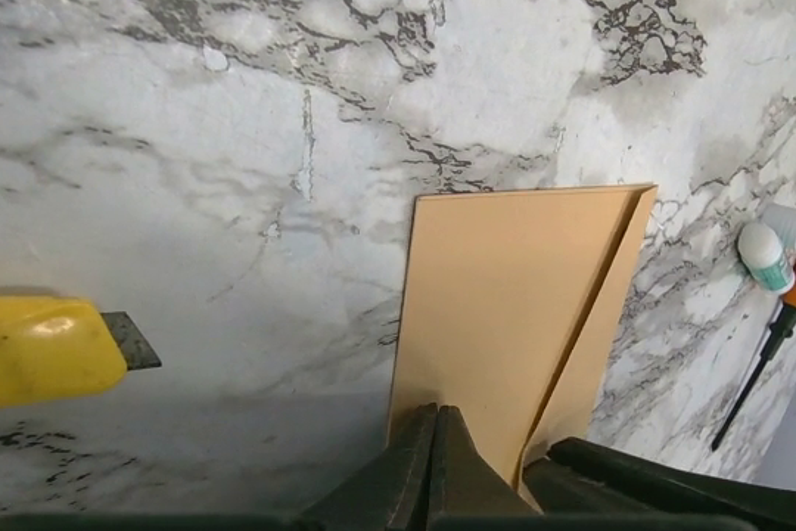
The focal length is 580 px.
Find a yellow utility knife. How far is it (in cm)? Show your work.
Location: (52, 348)
Opposite edges: (73, 298), (73, 396)
Size in pixels = 396 − 298 = 98 px
Actual size ≈ 1.3 cm
Distance from the camera = focal length × actual size / size in pixels = 580 × 1.3 / 98 = 7.7 cm
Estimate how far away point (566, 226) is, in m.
0.17
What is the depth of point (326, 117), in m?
0.10
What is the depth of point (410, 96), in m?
0.11
